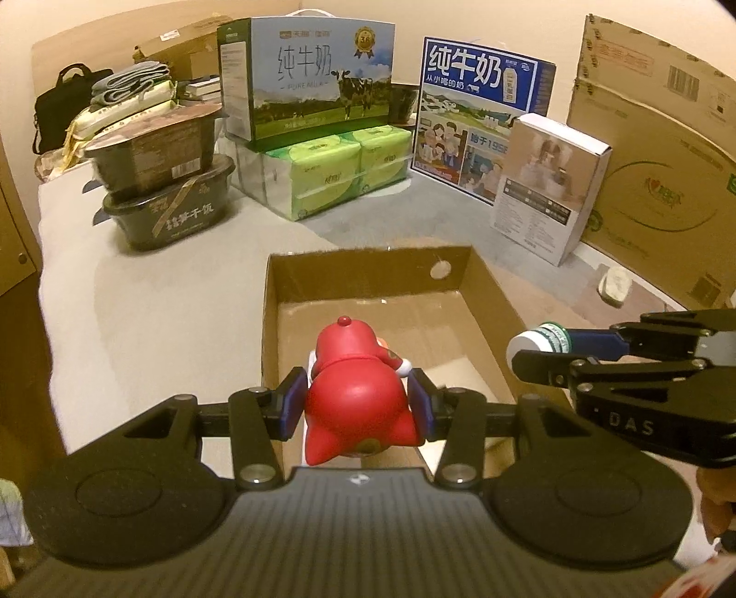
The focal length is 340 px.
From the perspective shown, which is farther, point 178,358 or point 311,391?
point 178,358

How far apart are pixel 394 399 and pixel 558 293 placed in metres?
0.372

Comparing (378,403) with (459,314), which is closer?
(378,403)

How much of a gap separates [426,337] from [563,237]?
265 mm

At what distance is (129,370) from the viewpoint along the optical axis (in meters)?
0.278

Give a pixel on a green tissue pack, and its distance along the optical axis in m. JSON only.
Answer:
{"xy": [336, 170], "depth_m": 0.478}

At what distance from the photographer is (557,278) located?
16.70 inches

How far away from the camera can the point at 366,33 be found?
43.4 centimetres

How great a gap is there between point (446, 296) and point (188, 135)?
379mm

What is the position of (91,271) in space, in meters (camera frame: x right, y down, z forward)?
(-0.383, -0.029, 0.382)

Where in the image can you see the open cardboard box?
(276, 294)

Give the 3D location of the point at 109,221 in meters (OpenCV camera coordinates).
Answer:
(-0.437, -0.123, 0.476)

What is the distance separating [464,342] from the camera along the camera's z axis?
32.9 cm

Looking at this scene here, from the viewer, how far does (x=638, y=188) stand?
39.0cm

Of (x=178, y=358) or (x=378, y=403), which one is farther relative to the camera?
(x=178, y=358)

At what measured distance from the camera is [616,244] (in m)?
0.462

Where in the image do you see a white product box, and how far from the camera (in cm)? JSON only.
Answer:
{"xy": [547, 188], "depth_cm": 40.5}

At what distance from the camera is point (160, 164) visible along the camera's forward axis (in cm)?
36.7

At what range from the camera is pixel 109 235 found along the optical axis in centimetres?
44.7

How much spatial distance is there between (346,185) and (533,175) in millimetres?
278
